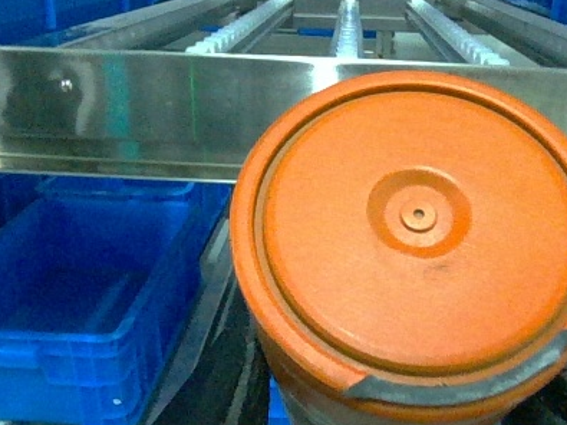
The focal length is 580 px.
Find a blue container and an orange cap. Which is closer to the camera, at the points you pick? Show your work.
Blue container: pixel (19, 361), depth: about 71.4 cm
Orange cap: pixel (425, 229), depth: about 6.7 cm
Compare the depths: 6.7 < 71.4
Closer to the camera: orange cap
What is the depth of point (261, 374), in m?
0.080
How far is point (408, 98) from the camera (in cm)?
7.2
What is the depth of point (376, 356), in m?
0.062
